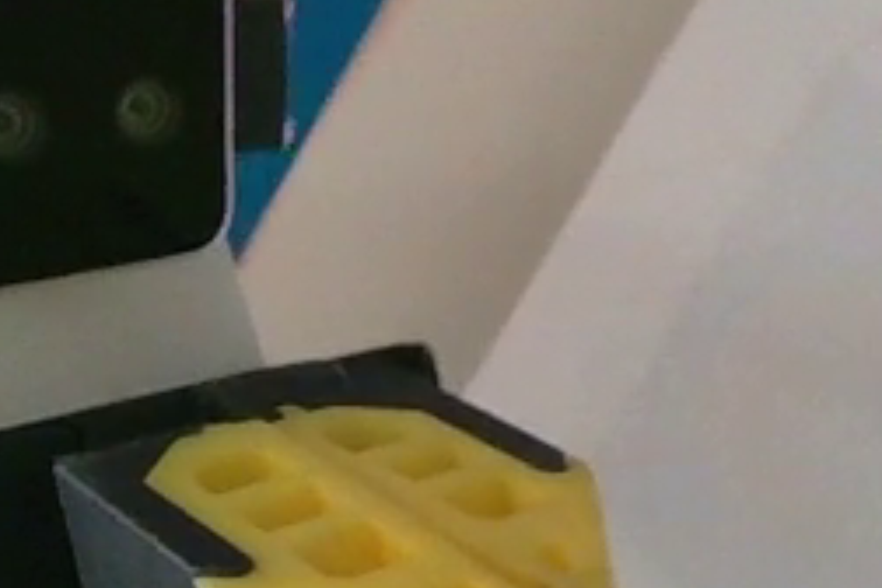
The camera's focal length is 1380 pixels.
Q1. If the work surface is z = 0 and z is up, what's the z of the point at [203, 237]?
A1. 23.4 centimeters

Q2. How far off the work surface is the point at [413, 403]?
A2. 20.4 centimeters

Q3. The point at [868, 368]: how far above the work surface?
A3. 0.0 centimeters

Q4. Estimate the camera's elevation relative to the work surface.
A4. 26.2 centimeters

